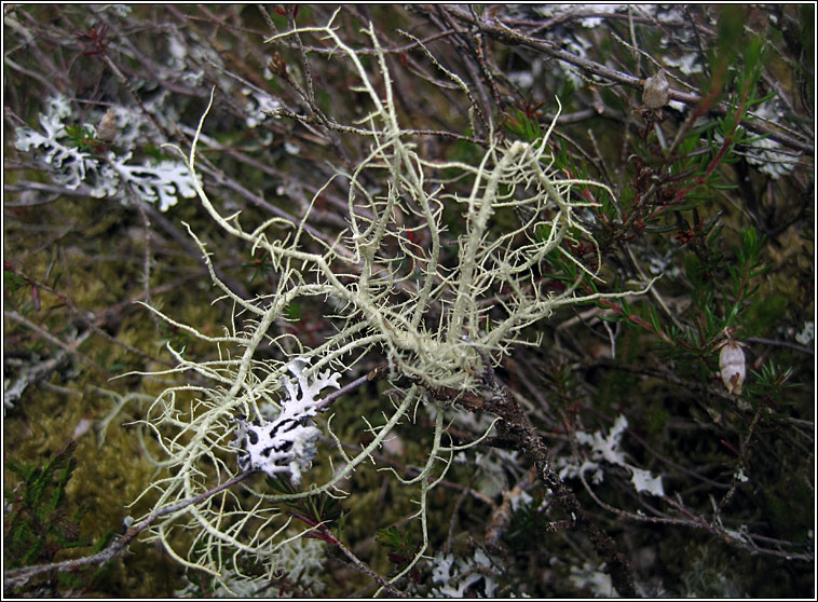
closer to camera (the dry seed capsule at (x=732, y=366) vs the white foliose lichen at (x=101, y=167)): The dry seed capsule.
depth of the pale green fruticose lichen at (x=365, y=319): 9.5 cm.
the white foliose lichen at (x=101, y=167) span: 3.2 cm.
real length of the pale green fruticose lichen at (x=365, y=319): 6.7 cm.
